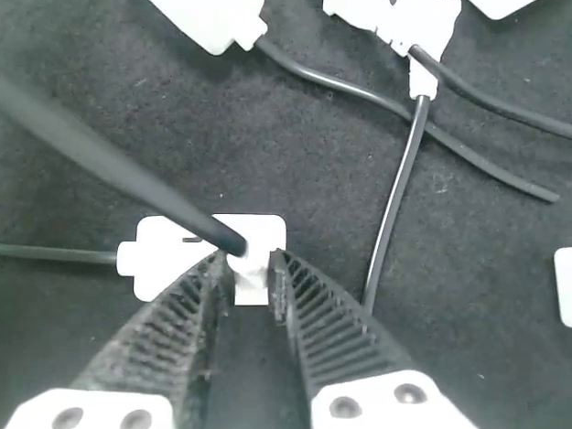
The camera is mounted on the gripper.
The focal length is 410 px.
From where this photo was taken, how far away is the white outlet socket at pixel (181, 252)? 14.2 centimeters
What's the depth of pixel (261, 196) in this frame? 15.7 centimeters
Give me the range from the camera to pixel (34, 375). 14.7 centimeters
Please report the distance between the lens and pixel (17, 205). 15.1 centimeters
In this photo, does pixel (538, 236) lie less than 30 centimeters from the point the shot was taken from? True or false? true
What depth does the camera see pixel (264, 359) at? 15.3 centimeters
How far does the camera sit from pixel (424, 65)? 15.0 centimeters
